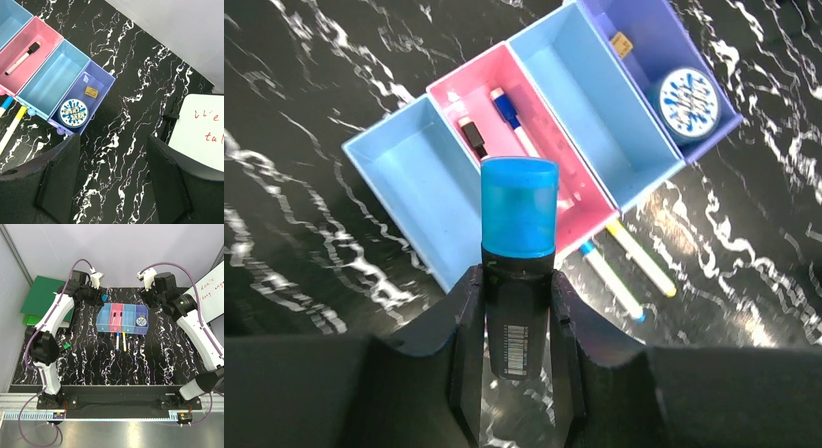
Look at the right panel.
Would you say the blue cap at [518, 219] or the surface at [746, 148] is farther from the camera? surface at [746, 148]
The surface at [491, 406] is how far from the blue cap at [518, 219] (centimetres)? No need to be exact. 30
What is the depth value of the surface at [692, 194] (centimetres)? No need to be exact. 40
